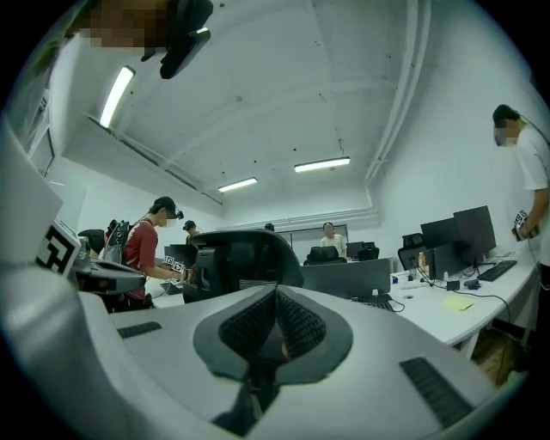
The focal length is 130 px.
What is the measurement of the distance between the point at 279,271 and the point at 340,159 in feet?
9.53

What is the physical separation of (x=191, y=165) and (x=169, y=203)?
317.4 cm

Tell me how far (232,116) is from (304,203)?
3.01 meters

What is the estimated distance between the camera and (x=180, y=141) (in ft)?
7.88

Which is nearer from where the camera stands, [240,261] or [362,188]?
[240,261]

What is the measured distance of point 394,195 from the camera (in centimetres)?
236.8

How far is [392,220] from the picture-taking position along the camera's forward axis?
2.57 meters

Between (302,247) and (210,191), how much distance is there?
157.43 inches

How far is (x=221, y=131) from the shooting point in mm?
2316

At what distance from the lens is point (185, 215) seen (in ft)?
11.95

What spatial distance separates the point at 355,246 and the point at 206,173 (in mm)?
4678

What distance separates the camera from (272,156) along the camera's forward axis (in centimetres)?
320.4

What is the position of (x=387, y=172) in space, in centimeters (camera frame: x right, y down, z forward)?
(274.5, -117.0, 253.6)

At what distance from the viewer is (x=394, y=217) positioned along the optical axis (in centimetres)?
245.3

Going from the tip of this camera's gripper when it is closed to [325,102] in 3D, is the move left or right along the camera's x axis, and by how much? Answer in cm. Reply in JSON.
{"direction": "right", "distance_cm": 89.0}

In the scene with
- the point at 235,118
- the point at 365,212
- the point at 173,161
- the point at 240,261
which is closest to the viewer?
the point at 240,261

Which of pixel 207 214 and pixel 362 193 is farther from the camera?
pixel 207 214

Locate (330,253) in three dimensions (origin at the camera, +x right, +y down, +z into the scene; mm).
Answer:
(684, 436, 1542)

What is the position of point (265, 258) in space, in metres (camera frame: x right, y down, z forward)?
(-0.025, 0.088, 0.287)

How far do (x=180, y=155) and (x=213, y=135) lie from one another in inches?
43.06

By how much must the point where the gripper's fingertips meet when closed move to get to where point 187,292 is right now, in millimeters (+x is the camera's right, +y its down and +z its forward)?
(-288, 191, 244)

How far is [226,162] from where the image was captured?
3.32m

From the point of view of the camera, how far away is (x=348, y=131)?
91.25 inches

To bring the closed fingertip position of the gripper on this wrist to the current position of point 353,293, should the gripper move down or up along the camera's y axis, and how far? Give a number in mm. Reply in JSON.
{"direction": "down", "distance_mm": 466}

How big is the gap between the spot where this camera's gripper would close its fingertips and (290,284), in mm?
194

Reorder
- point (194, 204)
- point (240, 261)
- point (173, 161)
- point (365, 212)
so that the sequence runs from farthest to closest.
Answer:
point (194, 204), point (365, 212), point (173, 161), point (240, 261)

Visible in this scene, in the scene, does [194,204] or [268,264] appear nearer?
[268,264]
